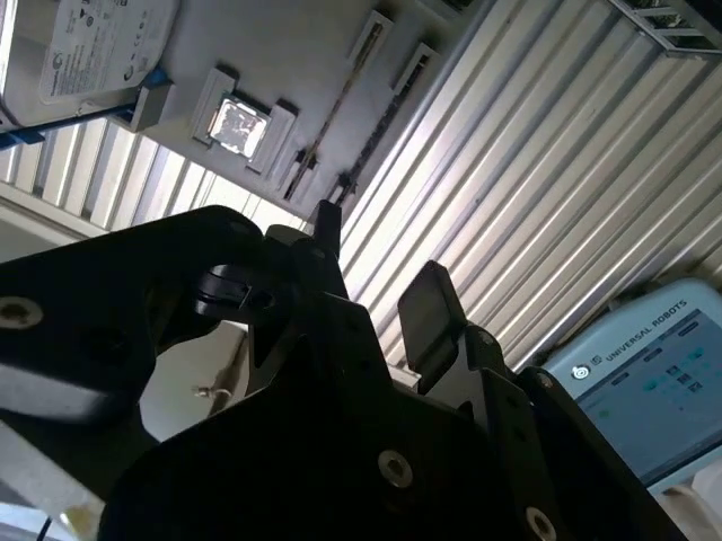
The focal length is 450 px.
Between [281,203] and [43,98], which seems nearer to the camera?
[43,98]

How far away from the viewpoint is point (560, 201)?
35.9 centimetres

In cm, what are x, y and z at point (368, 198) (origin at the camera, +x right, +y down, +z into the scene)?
(0.7, -5.7, 36.1)

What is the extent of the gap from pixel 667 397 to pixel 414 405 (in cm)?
44.0

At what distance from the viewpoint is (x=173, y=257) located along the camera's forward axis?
0.299 feet

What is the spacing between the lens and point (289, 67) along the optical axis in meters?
0.306

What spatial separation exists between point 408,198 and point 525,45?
0.135 m

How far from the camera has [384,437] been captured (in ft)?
0.222

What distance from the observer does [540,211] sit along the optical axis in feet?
1.193

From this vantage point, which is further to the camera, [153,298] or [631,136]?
[631,136]

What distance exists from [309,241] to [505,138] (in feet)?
0.862

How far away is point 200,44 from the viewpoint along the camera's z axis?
30.0cm

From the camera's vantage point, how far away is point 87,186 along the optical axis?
1.181ft

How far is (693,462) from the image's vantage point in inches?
17.79

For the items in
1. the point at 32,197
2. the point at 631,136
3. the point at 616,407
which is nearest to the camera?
the point at 631,136

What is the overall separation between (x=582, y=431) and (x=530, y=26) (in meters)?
0.291

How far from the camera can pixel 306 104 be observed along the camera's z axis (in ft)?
1.040

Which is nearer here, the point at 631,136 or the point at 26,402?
the point at 26,402

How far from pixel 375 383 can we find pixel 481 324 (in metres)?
0.360

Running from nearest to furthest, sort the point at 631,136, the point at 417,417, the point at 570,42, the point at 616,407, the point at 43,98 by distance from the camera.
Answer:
the point at 417,417, the point at 43,98, the point at 570,42, the point at 631,136, the point at 616,407

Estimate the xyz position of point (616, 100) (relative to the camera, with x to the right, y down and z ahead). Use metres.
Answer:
(0.187, -0.123, 0.322)

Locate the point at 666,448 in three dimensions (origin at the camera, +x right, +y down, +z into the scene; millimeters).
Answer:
(310, 181, 447)

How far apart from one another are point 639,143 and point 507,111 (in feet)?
0.349
